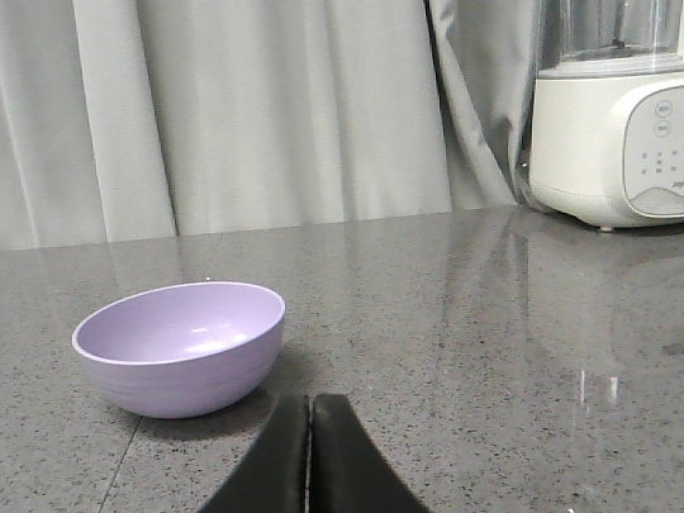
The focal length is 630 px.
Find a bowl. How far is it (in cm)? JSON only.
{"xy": [145, 348], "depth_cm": 44.6}
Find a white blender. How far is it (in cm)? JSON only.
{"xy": [623, 152], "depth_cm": 63.5}
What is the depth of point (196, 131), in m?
0.843
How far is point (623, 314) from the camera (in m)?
0.493
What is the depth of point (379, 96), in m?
0.829
